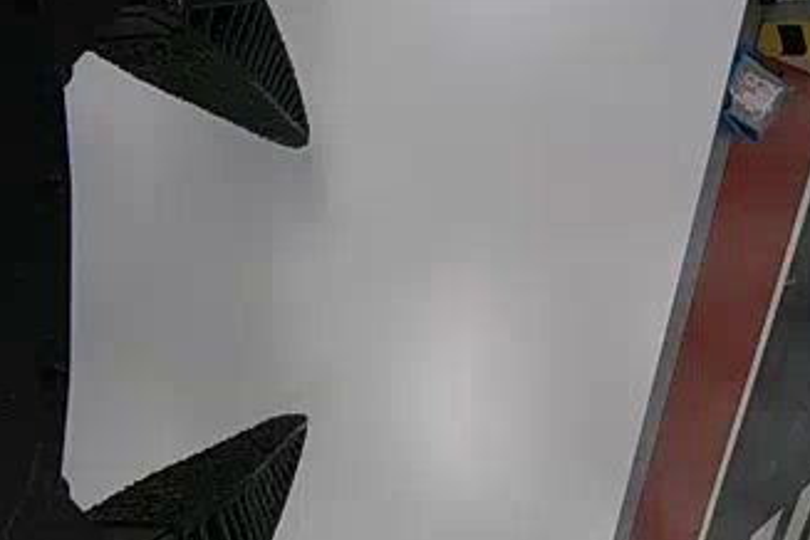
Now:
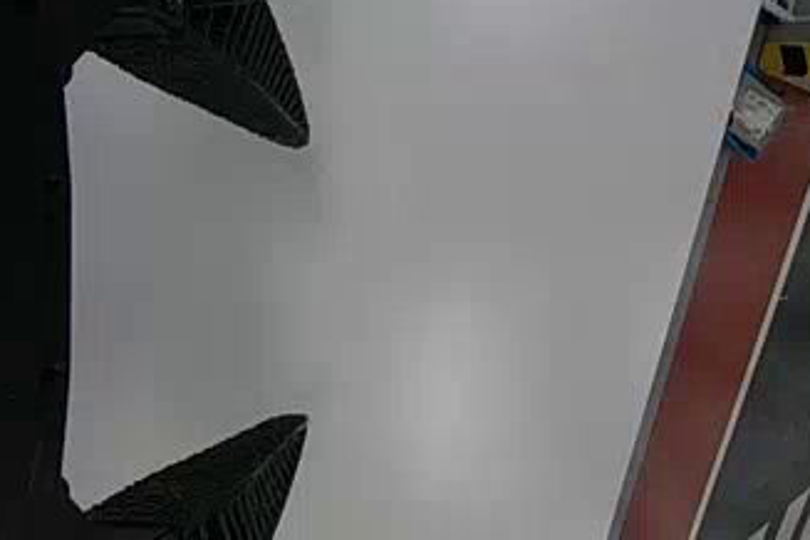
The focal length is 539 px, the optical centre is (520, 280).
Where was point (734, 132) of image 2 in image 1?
[733, 114]
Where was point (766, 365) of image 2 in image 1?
[774, 350]
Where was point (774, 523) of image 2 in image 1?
[787, 511]
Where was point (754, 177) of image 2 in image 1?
[755, 158]
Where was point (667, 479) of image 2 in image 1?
[678, 468]
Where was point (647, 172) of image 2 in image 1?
[644, 132]
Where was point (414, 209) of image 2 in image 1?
[402, 165]
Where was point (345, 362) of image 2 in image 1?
[336, 328]
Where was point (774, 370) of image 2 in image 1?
[782, 355]
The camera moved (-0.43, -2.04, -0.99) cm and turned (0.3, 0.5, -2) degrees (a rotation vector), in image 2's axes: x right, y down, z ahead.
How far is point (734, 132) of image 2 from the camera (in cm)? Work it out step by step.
In image 1: (733, 114)
Lens distortion: small
Corrected for the turn = (733, 114) rotated by (-0.3, -0.5, 2) degrees = (733, 125)
Parallax in y = 125 − 132 = -7 px, too small to triangulate
Estimated depth ≈ 183.7 cm
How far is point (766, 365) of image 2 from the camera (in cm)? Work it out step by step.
In image 1: (774, 350)
Lens distortion: small
Corrected for the turn = (774, 350) rotated by (-0.3, -0.5, 2) degrees = (766, 361)
Parallax in y = 361 − 365 = -4 px, too small to triangulate
Estimated depth ≈ 299.5 cm
